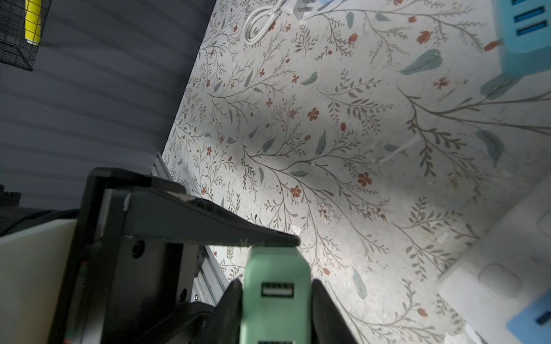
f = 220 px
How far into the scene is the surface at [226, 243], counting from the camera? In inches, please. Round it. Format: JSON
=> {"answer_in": 4}
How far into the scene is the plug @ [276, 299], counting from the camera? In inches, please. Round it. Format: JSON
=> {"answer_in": 3}
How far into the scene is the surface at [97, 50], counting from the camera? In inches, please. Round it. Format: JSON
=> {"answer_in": 19}
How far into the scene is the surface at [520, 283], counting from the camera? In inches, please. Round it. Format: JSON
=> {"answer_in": 5}
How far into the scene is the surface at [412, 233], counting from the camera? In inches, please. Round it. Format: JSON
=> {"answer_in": 7}
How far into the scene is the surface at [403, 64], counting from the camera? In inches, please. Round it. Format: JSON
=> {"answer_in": 8}
